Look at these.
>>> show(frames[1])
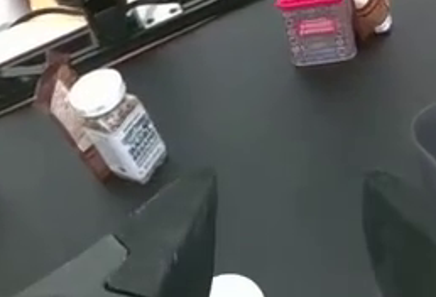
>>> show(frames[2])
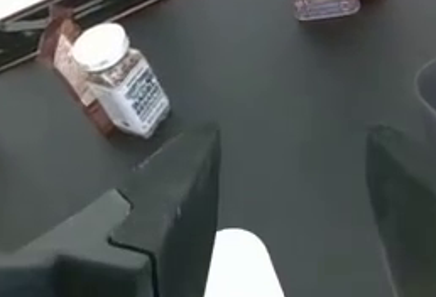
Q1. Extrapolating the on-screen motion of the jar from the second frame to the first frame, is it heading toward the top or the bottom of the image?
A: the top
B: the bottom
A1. B: the bottom

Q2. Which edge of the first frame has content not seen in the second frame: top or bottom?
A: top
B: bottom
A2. A: top

